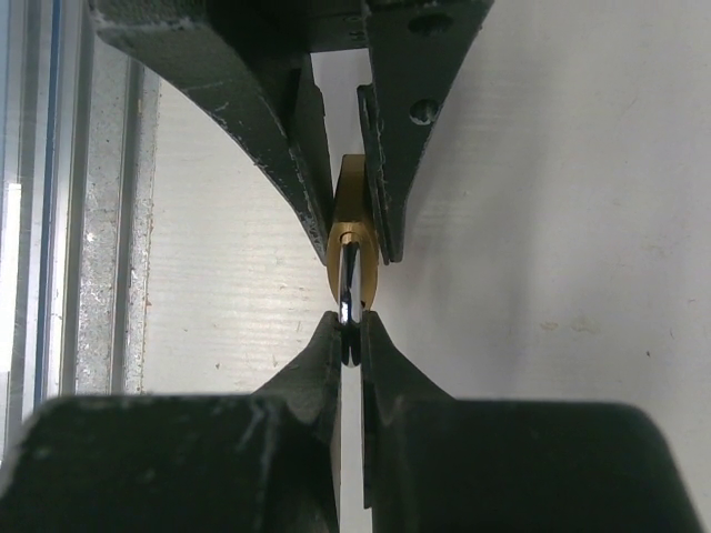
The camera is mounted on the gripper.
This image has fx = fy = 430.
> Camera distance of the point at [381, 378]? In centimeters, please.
Approx. 8.8 cm.
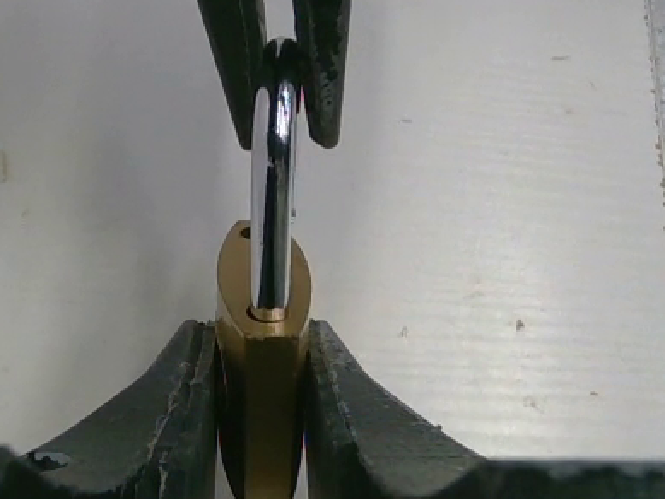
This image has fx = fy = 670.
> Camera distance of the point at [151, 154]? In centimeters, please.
Approx. 18.2 cm.
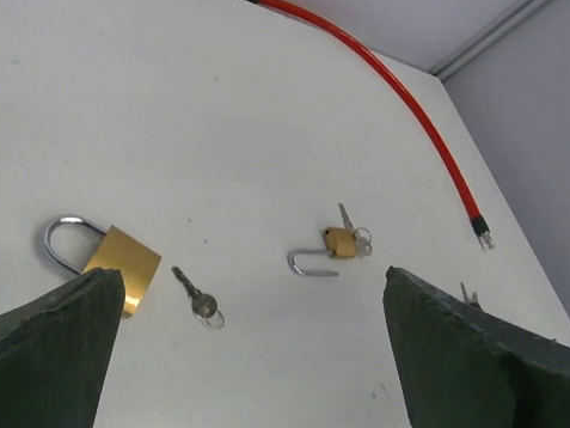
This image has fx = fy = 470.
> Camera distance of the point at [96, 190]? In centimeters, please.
Approx. 31.5 cm.
